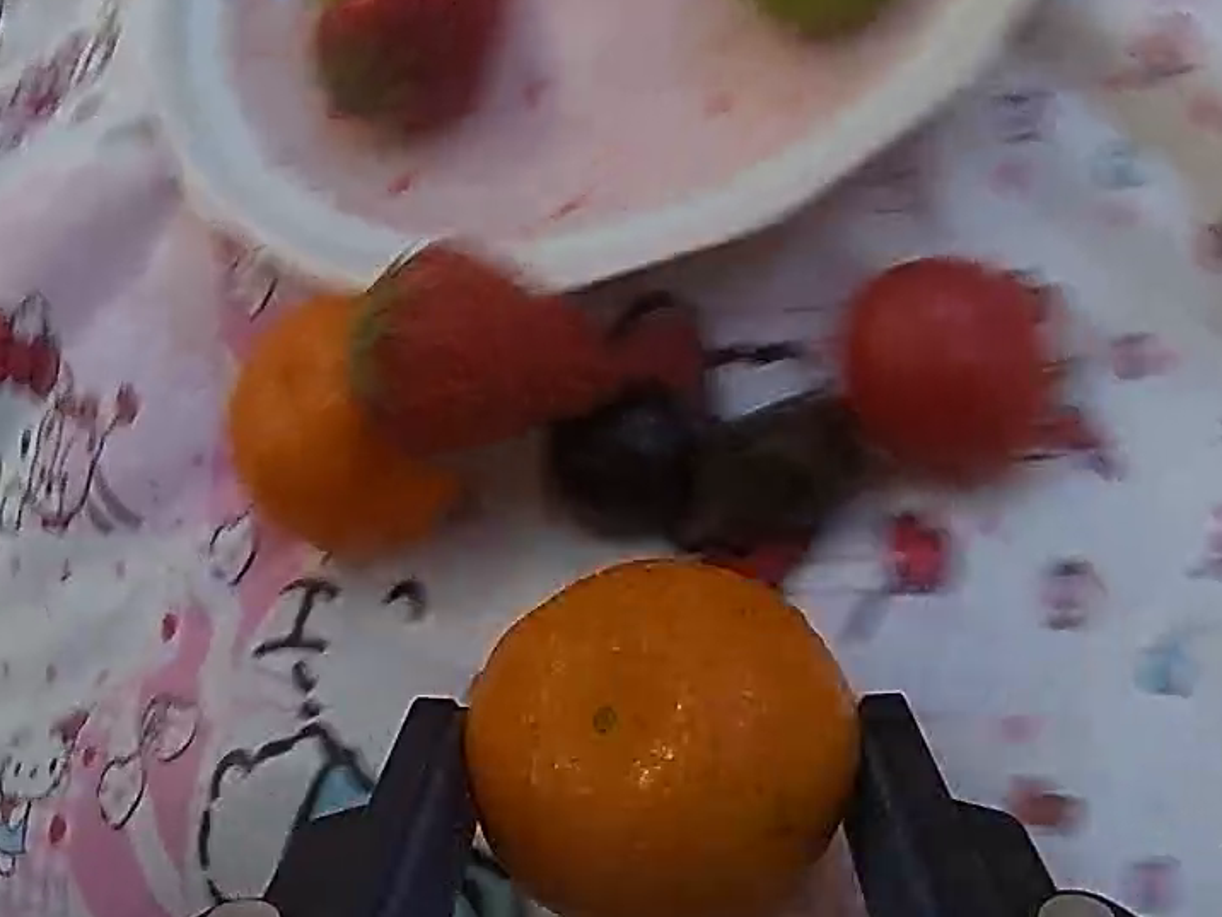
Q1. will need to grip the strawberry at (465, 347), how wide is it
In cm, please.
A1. 3

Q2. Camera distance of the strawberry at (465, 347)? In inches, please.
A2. 6

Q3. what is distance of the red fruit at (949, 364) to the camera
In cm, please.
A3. 14

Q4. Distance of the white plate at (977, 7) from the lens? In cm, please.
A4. 15

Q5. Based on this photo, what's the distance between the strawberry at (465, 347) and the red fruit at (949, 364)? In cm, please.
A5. 7

